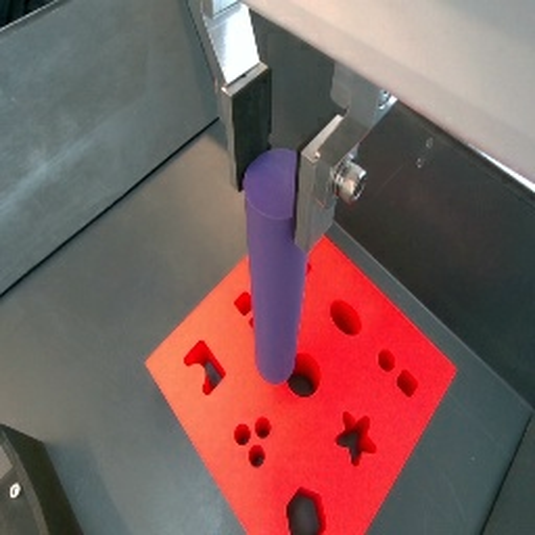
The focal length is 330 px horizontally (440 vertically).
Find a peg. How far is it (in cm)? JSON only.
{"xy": [272, 274], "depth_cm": 17.4}
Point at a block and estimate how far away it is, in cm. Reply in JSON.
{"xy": [398, 429], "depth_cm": 30.6}
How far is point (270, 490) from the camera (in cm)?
28.7
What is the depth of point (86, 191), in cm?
46.5
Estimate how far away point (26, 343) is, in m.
0.398
